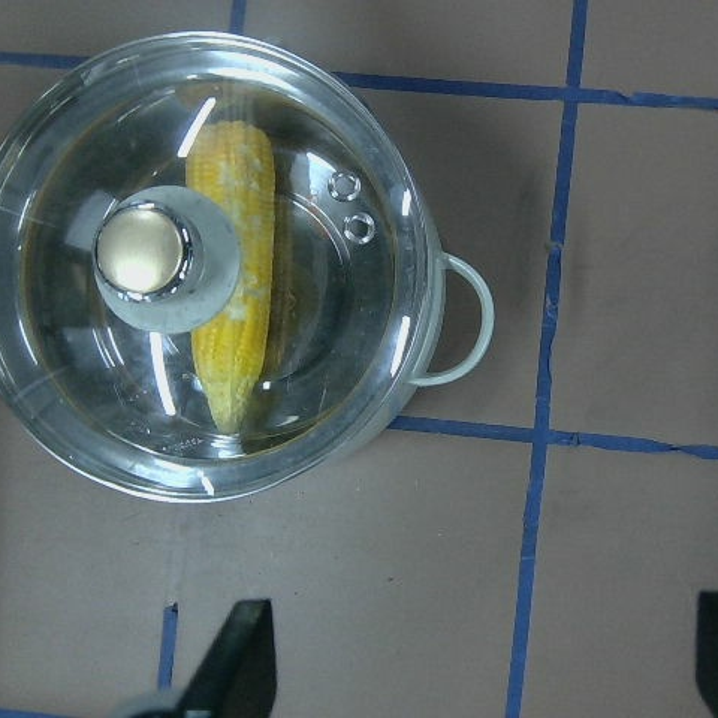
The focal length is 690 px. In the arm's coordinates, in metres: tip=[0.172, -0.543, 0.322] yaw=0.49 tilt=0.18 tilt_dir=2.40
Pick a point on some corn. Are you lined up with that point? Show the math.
Corn: pixel (232, 156)
Going straight down, the gripper lands at: (478, 477)
Error right in the image ≈ -0.136 m
Error up in the image ≈ 0.195 m
Image right, in the arm's axes = (cos(yaw), sin(yaw)) = (cos(0.49), sin(0.49)) = (0.882, 0.471)
Image up, in the arm's axes = (-sin(yaw), cos(yaw)) = (-0.471, 0.882)
Move = error right · image right + error up · image up = -0.136 · (0.882, 0.471) + 0.195 · (-0.471, 0.882) = (-0.212, 0.108) m
Goal = tip + move = (0.172, -0.543) + (-0.212, 0.108) = (-0.040, -0.435) m
Length of the move = √((-0.212)² + 0.108²) = 0.238 m
Lined up (within 0.02 m)? 0.238 ≥ 0.02, so no
